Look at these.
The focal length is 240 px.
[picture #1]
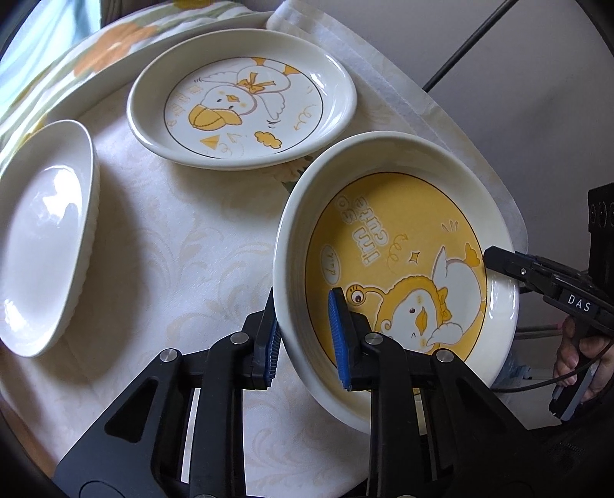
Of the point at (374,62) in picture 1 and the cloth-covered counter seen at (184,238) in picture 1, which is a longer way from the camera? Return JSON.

{"answer": "point at (374,62) in picture 1"}

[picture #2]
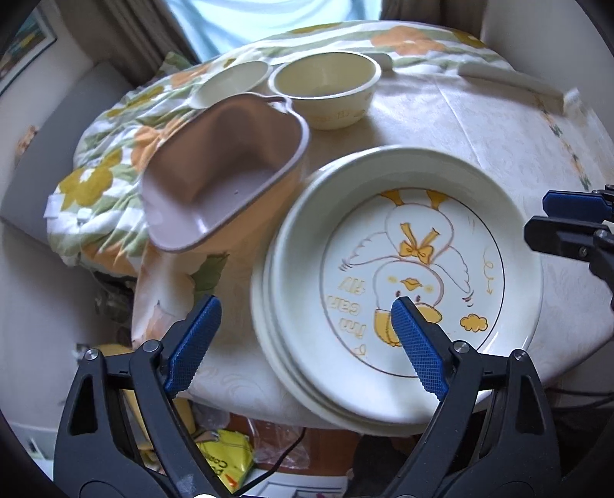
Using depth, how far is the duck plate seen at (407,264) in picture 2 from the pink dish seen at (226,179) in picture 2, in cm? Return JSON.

{"answer_cm": 18.9}

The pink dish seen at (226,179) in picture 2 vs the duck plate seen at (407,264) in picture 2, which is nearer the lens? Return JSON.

{"answer": "duck plate"}

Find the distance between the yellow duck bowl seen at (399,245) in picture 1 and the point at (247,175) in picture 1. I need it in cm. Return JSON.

{"answer_cm": 10.9}

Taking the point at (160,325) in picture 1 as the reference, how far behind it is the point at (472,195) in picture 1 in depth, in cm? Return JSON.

{"answer_cm": 4.8}

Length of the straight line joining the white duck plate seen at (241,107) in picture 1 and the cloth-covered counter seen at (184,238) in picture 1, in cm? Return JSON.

{"answer_cm": 11.0}

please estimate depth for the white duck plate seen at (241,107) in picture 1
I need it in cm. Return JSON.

{"answer_cm": 16.2}

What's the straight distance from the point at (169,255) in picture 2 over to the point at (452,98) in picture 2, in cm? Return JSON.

{"answer_cm": 37.9}

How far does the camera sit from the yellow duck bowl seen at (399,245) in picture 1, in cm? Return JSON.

{"answer_cm": 14.4}

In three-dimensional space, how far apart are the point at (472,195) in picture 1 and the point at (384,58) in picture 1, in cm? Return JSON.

{"answer_cm": 13.6}

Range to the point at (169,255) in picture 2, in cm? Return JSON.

{"answer_cm": 20.9}

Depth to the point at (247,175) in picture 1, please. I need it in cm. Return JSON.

{"answer_cm": 14.9}

